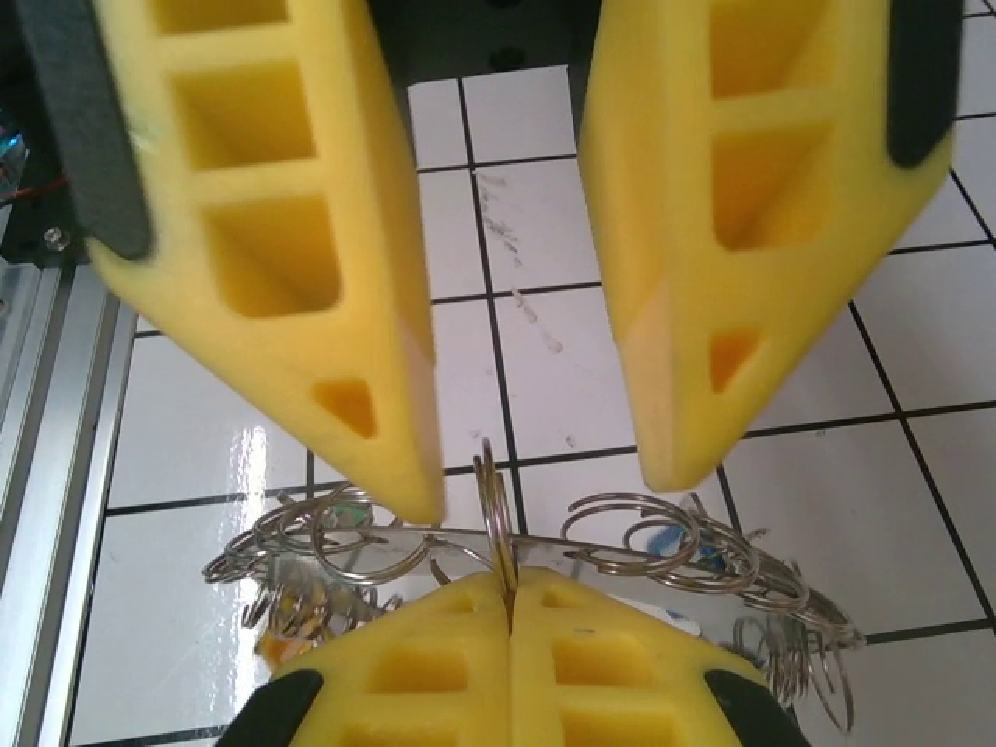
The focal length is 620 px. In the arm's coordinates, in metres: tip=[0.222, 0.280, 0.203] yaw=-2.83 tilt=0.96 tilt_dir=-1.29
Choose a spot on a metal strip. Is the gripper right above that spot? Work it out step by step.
Metal strip: pixel (33, 595)
Going straight down, the gripper lands at: (495, 676)
Error right in the picture ≈ -0.210 m
Error up in the picture ≈ 0.035 m
Picture right, in the arm's axes = (cos(yaw), sin(yaw)) = (cos(-2.83), sin(-2.83)) = (-0.952, -0.307)
Picture up, in the arm's axes = (-sin(yaw), cos(yaw)) = (0.307, -0.952)
Move = error right · picture right + error up · picture up = -0.210 · (-0.952, -0.307) + 0.035 · (0.307, -0.952) = (0.211, 0.031) m
Target = tip + move = (0.222, 0.280) + (0.211, 0.031) = (0.433, 0.311) m
Length of the move = √(0.211² + 0.031²) = 0.213 m
Lined up (within 0.02 m)? 0.213 ≥ 0.02, so no
